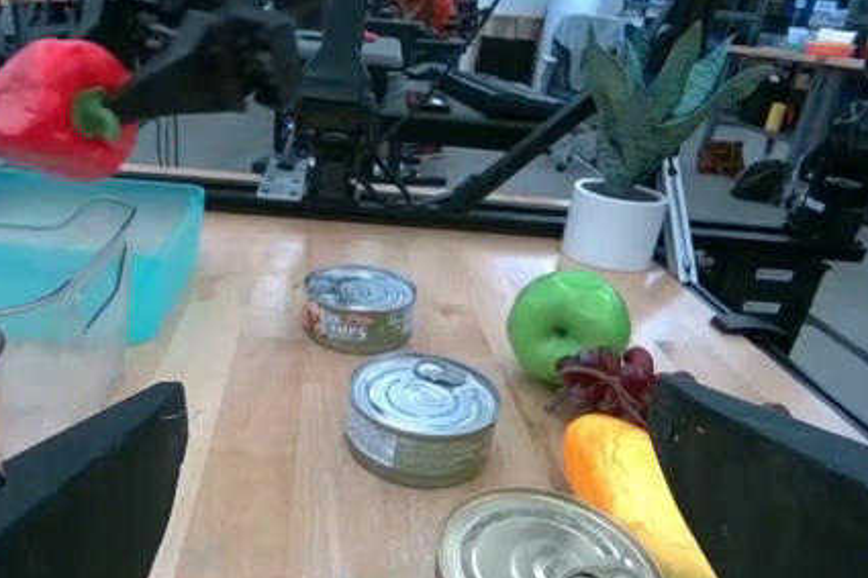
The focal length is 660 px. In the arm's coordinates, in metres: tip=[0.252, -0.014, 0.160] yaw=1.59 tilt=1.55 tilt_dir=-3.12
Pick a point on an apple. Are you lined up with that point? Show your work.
Apple: pixel (566, 317)
Spot straight below the gripper: below the image
Offset right in the image ≈ 0.137 m
Offset up in the image ≈ 0.308 m
Image right, in the arm's axes = (cos(yaw), sin(yaw)) = (cos(1.59), sin(1.59)) = (-0.019, 1.000)
Image up, in the arm's axes = (-sin(yaw), cos(yaw)) = (-1.000, -0.019)
Move = offset right * image right + offset up * image up = 0.137 * (-0.019, 1.000) + 0.308 * (-1.000, -0.019) = (-0.311, 0.131) m
New position = tip + move = (0.252, -0.014) + (-0.311, 0.131) = (-0.059, 0.117) m
Length of the move = sqrt((-0.311)^2 + 0.131^2) = 0.337 m
Lined up (within 0.02 m)? 0.337 >= 0.02, so no
